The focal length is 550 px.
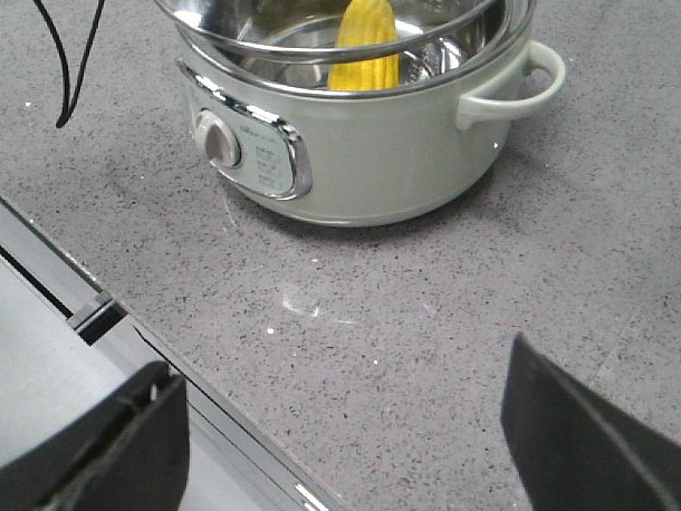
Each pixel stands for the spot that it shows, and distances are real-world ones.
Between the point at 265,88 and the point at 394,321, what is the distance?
17.0 cm

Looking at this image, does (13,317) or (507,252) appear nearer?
(507,252)

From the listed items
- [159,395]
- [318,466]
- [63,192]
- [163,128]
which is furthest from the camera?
[163,128]

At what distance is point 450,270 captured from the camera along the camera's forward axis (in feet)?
1.281

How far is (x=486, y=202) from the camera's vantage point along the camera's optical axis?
1.394 ft

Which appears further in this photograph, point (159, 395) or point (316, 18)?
point (316, 18)

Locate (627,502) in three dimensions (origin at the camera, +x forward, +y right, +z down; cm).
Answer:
(7.2, 3.6, 3.1)

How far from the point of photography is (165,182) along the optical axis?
1.462ft

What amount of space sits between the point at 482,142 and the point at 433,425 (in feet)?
0.595

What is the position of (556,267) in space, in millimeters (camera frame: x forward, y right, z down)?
(390, 151, 8)

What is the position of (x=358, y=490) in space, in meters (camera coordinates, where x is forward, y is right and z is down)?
(0.309, 0.010, 0.130)

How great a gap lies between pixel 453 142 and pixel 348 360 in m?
0.152

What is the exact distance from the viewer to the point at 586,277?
38.4 cm

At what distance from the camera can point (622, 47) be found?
53.2cm

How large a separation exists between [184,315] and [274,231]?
3.56 inches

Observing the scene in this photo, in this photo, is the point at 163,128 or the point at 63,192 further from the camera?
the point at 163,128

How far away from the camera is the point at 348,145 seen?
321mm

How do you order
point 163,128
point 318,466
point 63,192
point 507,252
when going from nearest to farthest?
point 318,466 < point 507,252 < point 63,192 < point 163,128

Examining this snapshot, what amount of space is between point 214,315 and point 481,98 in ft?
0.718

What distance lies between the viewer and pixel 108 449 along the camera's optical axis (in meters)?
0.083

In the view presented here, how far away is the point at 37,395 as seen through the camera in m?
1.180

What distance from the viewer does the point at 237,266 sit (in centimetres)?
39.7

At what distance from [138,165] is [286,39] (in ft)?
0.531
